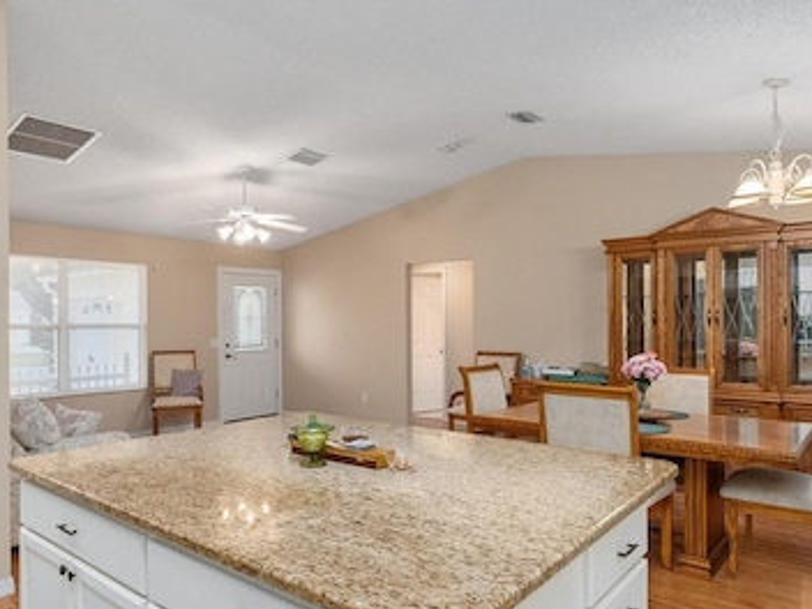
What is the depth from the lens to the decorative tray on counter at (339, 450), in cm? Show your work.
Opposite edges: (289, 446), (390, 459)
True span parallel to the image plane ≈ 31.2 cm
Span in pixels = √((390 − 289)² + (459 − 446)²) = 102 px
Focal length ≈ 650 px
Depth = focal length × true span / span in pixels = 650 × 31.2 / 102 = 198.8 cm
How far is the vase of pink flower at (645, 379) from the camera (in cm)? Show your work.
Opposite edges: (627, 359), (651, 408)
True span parallel to the image plane ≈ 29.0 cm
Span in pixels = √((651 − 627)² + (408 − 359)²) = 55 px
Depth = focal length × true span / span in pixels = 650 × 29.0 / 55 = 342.7 cm
